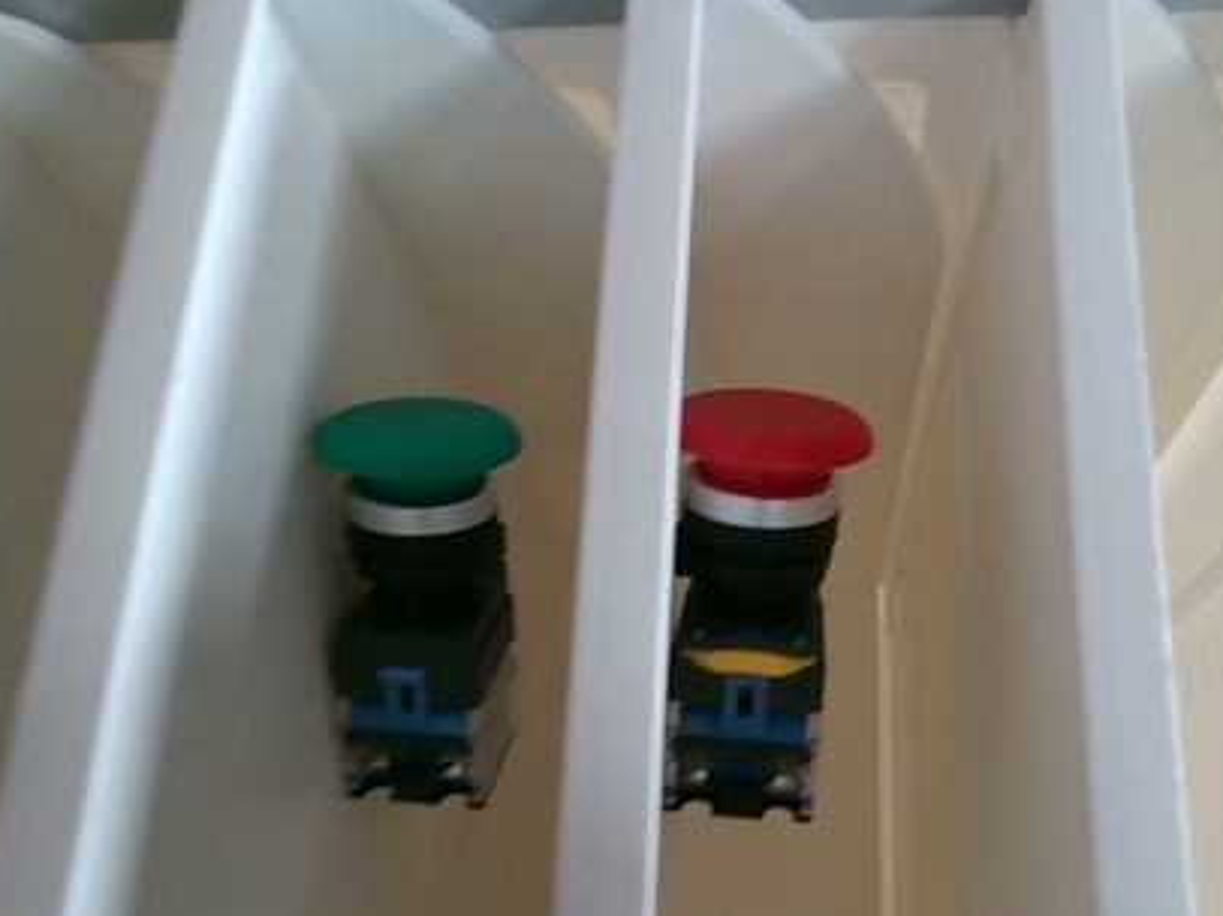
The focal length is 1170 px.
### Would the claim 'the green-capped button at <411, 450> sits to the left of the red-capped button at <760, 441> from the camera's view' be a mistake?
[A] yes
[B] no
[B]

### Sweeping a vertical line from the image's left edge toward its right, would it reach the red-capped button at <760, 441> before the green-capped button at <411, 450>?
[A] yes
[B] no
[B]

